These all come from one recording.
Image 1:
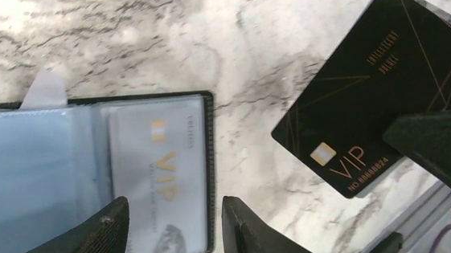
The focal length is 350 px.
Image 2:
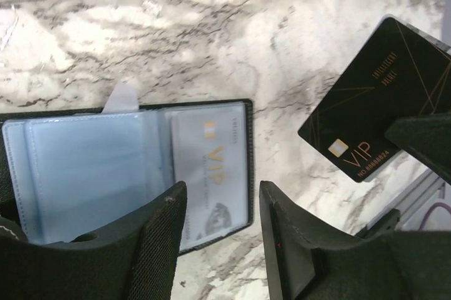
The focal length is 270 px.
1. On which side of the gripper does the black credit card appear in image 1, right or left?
right
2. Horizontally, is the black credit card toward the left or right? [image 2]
right
